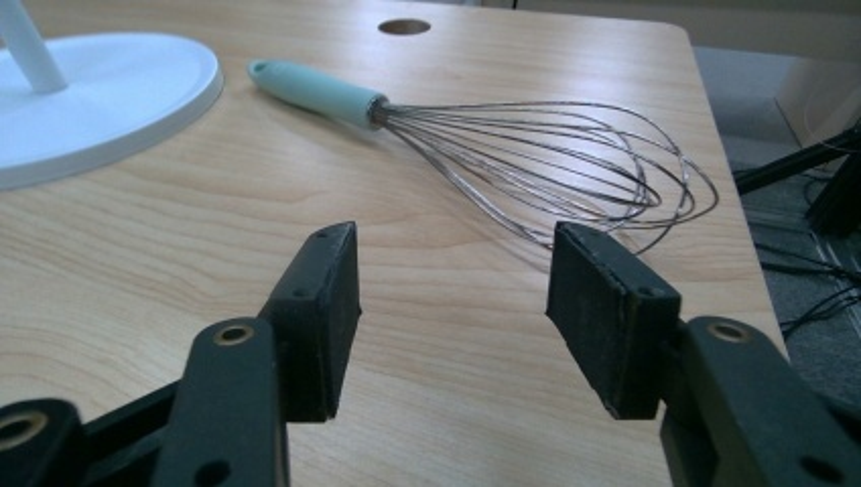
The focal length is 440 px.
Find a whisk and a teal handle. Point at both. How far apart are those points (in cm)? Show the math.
Whisk: pixel (531, 157), depth ≈ 23.1 cm
Teal handle: pixel (291, 82), depth ≈ 26.8 cm
Offset across the image ≈ 14.7 cm
Depth offset = 26.8 - 23.1 = 3.7 cm
Distance = √(offset across the image² + depth offset²) = √(14.7² + 3.7²) = 15.2 cm
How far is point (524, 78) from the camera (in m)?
0.30
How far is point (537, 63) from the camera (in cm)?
31.1
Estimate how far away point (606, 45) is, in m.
0.34
